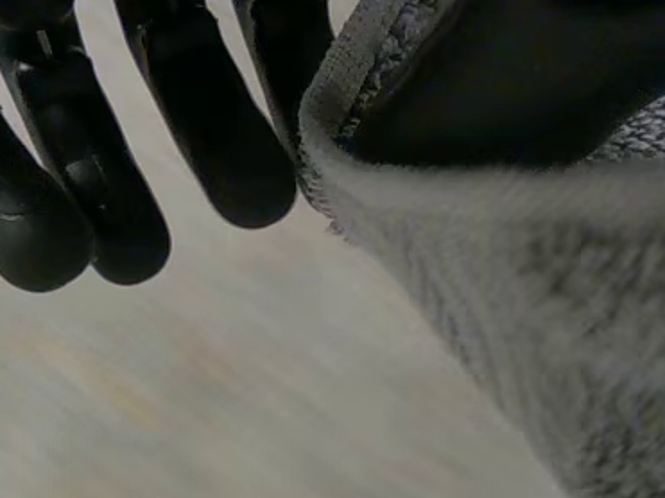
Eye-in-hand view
the surface at (407, 328) range from camera: 53.3 centimetres
the surface at (255, 436) range from camera: 50.3 centimetres
the surface at (140, 425) range from camera: 49.7 centimetres
the surface at (233, 436) range from camera: 50.2 centimetres
